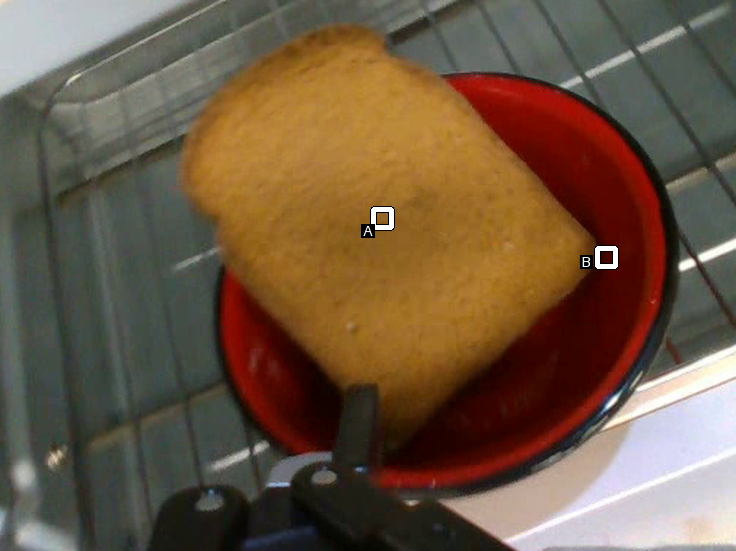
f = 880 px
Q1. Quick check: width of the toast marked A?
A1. ~134 millimetres

